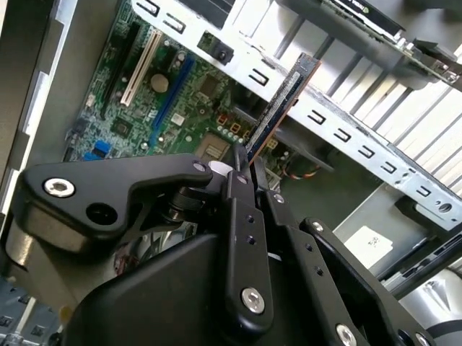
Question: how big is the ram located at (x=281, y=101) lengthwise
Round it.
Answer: 5 cm

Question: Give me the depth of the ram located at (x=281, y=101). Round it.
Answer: 14 cm

